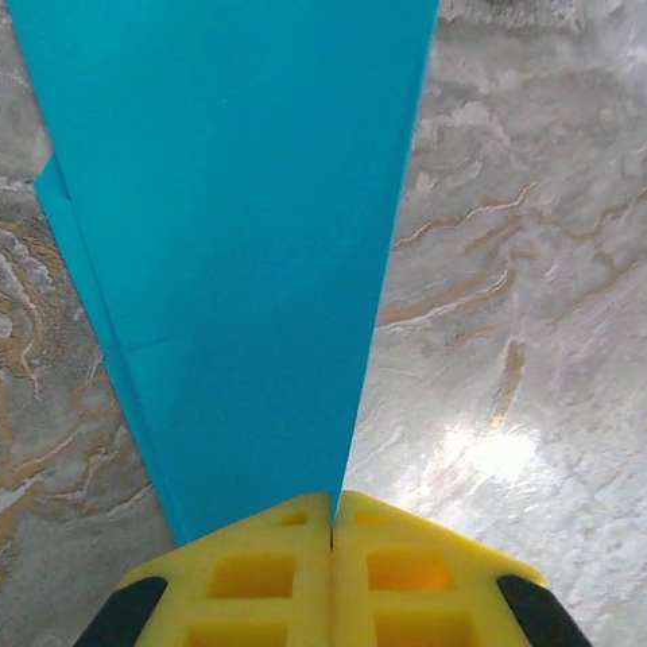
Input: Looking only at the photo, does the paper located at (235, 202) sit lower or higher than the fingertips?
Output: Higher.
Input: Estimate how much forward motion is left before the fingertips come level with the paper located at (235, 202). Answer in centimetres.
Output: 5.0 cm.
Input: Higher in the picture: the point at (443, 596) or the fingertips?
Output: The fingertips.
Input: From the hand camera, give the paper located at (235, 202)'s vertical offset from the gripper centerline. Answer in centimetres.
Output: Up by 4.5 cm.
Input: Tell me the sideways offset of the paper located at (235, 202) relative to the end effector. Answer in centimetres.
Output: Left by 2.1 cm.
